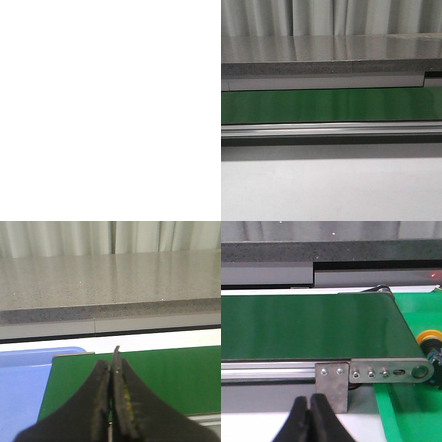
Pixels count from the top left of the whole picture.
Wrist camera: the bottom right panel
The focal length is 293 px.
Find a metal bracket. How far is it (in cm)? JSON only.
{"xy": [333, 383], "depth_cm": 29.8}
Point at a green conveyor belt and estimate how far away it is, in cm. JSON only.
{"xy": [255, 327], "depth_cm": 34.2}
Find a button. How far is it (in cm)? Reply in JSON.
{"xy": [436, 355], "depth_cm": 33.1}
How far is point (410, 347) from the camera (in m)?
0.301
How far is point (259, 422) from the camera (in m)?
0.315
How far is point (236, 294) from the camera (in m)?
0.591
